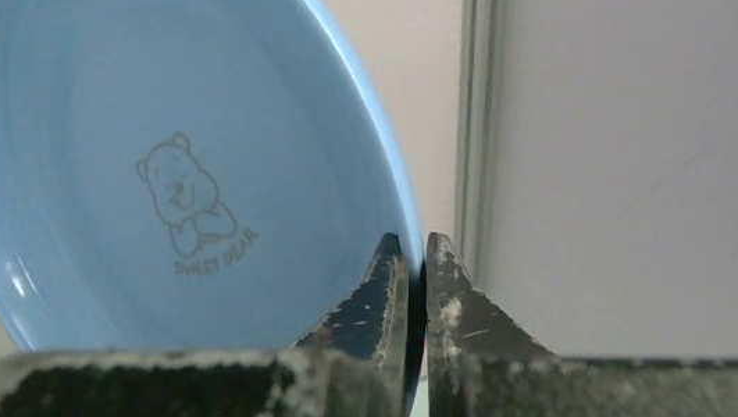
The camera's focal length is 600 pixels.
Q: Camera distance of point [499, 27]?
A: Roughly 58.1 centimetres from the viewpoint.
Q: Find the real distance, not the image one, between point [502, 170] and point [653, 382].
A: approx 64.7 centimetres
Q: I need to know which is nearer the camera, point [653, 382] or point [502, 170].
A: point [653, 382]
